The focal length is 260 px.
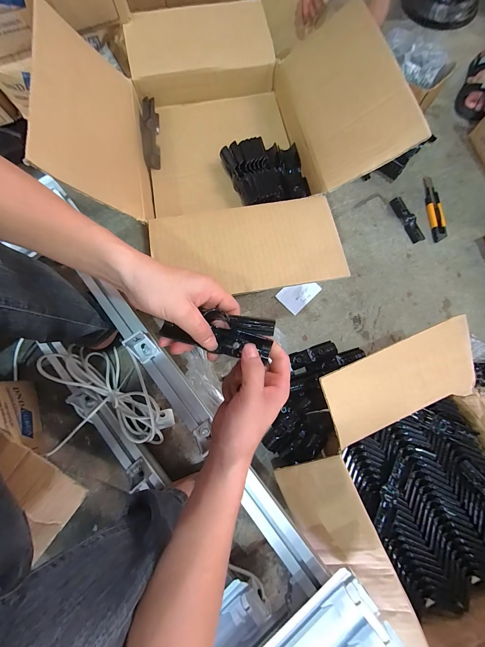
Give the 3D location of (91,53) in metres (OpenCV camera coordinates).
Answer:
(-0.234, -0.417, 0.406)

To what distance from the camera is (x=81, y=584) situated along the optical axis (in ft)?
0.703

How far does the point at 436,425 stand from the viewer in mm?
494

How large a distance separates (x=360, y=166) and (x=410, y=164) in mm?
500

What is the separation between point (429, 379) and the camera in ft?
1.420

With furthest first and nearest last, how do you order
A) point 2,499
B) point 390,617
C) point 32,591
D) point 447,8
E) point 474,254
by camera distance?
point 447,8, point 474,254, point 390,617, point 2,499, point 32,591

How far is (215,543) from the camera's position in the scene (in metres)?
0.245

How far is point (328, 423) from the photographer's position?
1.702 ft

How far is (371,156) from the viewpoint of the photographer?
1.185 feet

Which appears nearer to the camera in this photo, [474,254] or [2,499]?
[2,499]

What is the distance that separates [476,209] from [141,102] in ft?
2.759

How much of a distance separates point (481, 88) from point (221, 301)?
103.7cm

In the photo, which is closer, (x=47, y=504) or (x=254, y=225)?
(x=254, y=225)

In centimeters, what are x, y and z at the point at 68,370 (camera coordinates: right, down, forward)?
(-36.0, 9.6, 54.1)

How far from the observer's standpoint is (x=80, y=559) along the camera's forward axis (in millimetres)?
236

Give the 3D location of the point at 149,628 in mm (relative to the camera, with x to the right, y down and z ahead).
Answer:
(-80, 260, 224)

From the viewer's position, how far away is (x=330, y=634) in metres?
0.347

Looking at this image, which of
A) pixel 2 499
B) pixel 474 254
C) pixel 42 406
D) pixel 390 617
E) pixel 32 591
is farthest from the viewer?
pixel 474 254

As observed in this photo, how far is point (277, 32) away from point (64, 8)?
0.467 meters

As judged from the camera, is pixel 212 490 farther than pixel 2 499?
No

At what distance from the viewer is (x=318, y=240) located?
37.1cm

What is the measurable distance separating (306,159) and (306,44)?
21.4 cm

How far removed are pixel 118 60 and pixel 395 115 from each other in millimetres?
563
